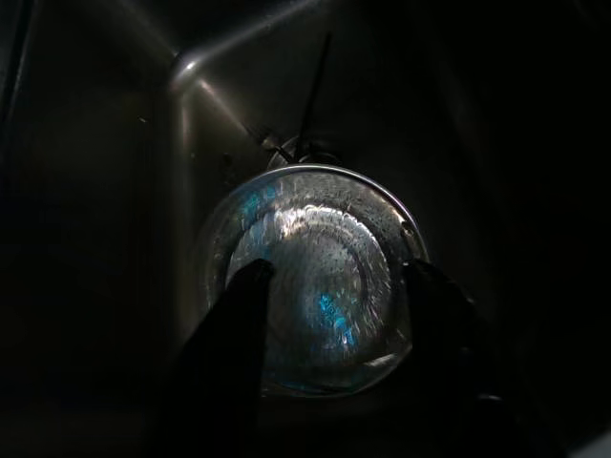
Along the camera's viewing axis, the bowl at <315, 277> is 13.0 centimetres out.
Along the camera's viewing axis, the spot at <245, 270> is 9.9 centimetres out.
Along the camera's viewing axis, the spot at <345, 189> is 13.7 centimetres out.
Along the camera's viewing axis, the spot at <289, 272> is 13.1 centimetres out.
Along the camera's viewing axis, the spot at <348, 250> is 13.1 centimetres out.
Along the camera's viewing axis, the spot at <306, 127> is 42.6 centimetres out.
